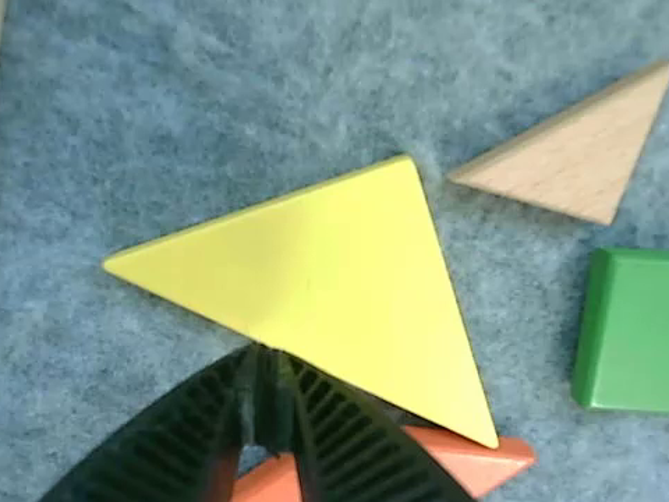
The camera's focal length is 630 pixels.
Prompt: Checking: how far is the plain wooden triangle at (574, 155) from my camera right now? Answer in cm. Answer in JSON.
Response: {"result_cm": 12.7}

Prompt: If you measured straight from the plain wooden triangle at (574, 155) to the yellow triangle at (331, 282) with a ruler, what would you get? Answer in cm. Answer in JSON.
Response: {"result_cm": 5.5}

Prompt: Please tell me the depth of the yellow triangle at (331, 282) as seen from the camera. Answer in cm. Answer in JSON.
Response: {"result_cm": 13.2}

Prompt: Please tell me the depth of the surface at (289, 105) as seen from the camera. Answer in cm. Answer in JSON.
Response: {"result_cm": 13.1}

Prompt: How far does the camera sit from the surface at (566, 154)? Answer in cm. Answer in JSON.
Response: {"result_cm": 12.6}

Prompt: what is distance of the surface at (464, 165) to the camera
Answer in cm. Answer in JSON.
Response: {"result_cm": 13.5}

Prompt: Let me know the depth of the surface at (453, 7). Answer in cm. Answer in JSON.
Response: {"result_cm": 12.8}

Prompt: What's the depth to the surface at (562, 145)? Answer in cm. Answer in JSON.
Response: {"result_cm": 12.6}

